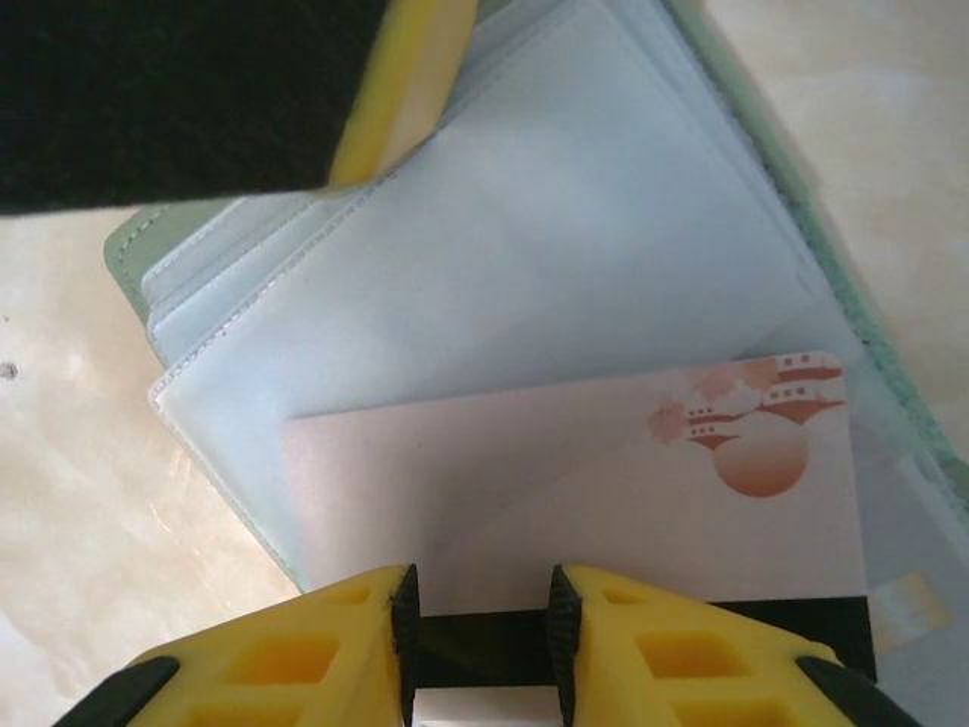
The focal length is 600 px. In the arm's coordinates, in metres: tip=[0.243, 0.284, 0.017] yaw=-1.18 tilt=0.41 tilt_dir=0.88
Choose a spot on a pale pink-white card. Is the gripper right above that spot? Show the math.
Pale pink-white card: at (577, 485)
Spot straight below the gripper: (493, 584)
Error right in the picture ≈ 0.014 m
Error up in the picture ≈ 0.017 m
Picture right, in the arm's axes = (cos(yaw), sin(yaw)) = (cos(-1.18), sin(-1.18)) = (0.381, -0.925)
Picture up, in the arm's axes = (-sin(yaw), cos(yaw)) = (0.925, 0.381)
Move = error right × picture right + error up × picture up = 0.014 × (0.381, -0.925) + 0.017 × (0.925, 0.381) = (0.021, -0.006) m
Goal = tip + move = (0.243, 0.284) + (0.021, -0.006) = (0.264, 0.278) m
Length of the move = √(0.021² + (-0.006)²) = 0.022 m
Lined up (within 0.02 m)? 0.022 ≥ 0.02, so no
